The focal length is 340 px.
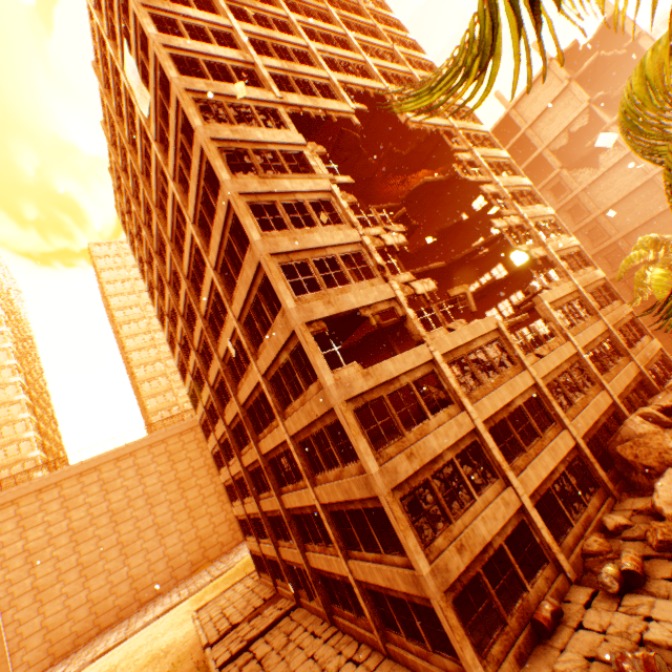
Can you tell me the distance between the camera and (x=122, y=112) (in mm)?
24844

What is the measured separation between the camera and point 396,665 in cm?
1187

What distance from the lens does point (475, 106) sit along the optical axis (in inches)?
107

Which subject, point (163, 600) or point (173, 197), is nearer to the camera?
point (173, 197)

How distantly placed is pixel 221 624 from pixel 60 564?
89.9ft

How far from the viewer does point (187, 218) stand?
17.9 m

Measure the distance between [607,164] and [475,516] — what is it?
1518 inches

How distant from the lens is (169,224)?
21375 mm

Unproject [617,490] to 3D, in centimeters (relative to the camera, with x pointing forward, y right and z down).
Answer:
(1458, 1223, 672)

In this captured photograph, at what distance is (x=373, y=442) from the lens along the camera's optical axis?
20922 millimetres

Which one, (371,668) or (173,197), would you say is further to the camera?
(173,197)

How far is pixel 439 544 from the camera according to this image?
1022cm

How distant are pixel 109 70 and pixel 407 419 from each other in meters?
33.1

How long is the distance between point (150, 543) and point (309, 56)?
2083 inches

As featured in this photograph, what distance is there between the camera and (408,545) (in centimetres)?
970

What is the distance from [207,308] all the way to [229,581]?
29397 millimetres

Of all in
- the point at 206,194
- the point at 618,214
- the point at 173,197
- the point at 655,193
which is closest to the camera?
the point at 206,194

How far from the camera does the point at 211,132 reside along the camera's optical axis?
46.1ft

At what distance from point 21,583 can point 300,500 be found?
4251 centimetres

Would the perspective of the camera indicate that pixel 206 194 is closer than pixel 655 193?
Yes

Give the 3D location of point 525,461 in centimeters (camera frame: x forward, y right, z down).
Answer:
(1325, 747, 495)

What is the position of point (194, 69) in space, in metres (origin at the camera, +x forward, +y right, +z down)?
(15.82, -6.65, -12.53)

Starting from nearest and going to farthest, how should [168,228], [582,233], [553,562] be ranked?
[553,562], [168,228], [582,233]
